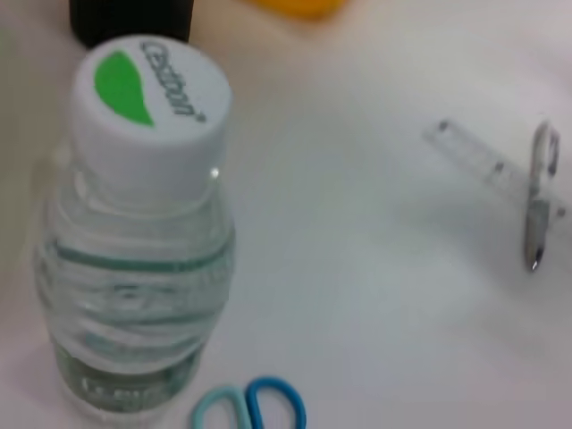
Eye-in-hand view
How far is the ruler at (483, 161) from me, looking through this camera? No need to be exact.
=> About 398 mm from the camera.
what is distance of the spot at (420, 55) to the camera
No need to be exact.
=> 452 mm from the camera.
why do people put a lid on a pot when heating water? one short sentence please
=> the lid traps heat so the water boils faster.
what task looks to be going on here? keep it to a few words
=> unclear, maybe picking up or sorting tabletop items
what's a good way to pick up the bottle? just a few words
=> grip it gently around the middle, keeping it upright
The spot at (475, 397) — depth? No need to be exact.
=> It's roughly 291 mm from the lens.
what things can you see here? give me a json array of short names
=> ["water bottle", "scissors", "ruler", "pen", "black object", "yellow-orange object", "white table"]
